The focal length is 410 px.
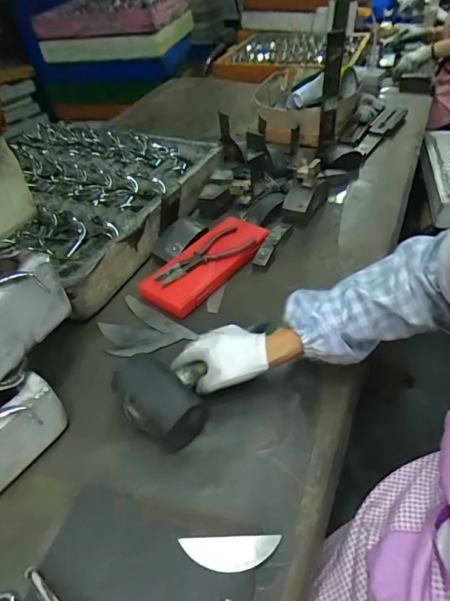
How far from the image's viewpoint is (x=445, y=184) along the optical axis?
1.292 meters

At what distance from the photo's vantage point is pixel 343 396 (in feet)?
1.761

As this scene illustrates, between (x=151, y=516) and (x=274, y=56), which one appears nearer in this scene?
(x=151, y=516)

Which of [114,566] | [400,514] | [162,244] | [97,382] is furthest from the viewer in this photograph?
[162,244]

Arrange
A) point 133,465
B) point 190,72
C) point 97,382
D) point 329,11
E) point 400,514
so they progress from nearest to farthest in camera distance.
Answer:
point 400,514
point 133,465
point 97,382
point 329,11
point 190,72

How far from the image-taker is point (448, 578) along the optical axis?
12.77 inches

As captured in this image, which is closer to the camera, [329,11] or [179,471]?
[179,471]

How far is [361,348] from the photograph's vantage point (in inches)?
21.15

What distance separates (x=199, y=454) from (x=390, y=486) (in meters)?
0.225

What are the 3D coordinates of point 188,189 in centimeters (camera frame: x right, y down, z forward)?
(-7.8, -24.0, 88.2)

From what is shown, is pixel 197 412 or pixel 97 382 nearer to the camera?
pixel 197 412

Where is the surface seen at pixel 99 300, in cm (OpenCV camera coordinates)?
(-20.6, 0.0, 66.6)

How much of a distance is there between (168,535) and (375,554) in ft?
0.695

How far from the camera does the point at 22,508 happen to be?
44.9 centimetres

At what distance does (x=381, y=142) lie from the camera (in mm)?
1118

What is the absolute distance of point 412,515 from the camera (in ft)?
1.392

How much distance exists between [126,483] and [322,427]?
244 mm

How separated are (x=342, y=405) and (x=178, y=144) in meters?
0.700

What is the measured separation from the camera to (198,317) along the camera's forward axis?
0.661m

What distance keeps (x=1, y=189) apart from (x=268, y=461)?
39.4 centimetres

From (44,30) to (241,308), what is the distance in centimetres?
162.9

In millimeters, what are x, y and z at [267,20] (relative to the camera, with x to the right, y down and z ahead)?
(248, -1622, 2368)

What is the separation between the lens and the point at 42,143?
101.7 cm
